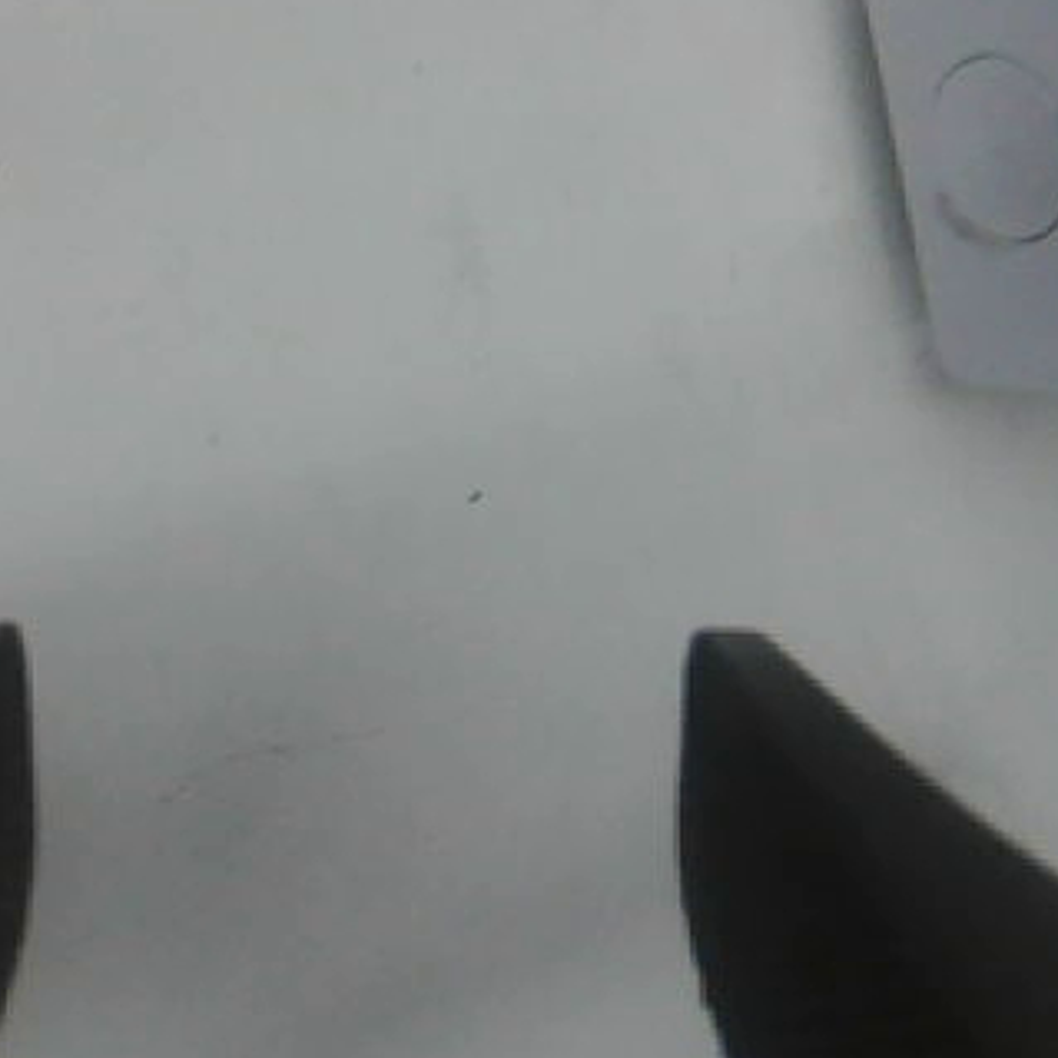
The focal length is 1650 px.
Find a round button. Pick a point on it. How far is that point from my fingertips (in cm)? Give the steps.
Where the fingertips would meet: at (360, 743), depth ≈ 12.0 cm
Round button: at (1003, 160), depth ≈ 31.7 cm
Forward = object depth - fingertip depth = 31.7 - 12.0 = 19.7 cm
Right of the fingertips ≈ 12.3 cm
Down from the fingertips ≈ -6.0 cm
Total distance = √(forward² + right² + down²) = √(19.7² + 12.3² + (-6.0)²) = 24.0 cm
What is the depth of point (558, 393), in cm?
33.1
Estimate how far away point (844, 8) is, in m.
0.353
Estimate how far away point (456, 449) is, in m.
0.323
